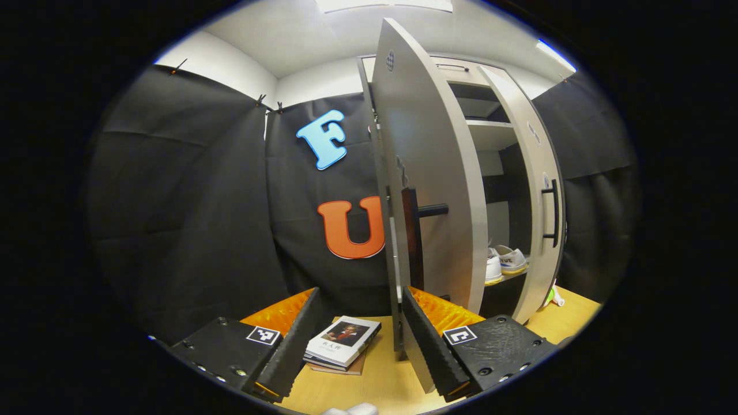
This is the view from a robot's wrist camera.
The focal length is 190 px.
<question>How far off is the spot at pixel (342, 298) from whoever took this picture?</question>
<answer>82.6 cm.</answer>
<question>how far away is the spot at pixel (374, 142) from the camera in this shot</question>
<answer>33.0 cm.</answer>
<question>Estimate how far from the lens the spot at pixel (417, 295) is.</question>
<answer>12.6 cm.</answer>
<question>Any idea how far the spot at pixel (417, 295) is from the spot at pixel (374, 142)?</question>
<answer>30.4 cm.</answer>
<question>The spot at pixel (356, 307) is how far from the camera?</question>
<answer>82.3 cm.</answer>
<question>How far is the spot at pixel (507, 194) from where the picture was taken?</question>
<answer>56.9 cm.</answer>
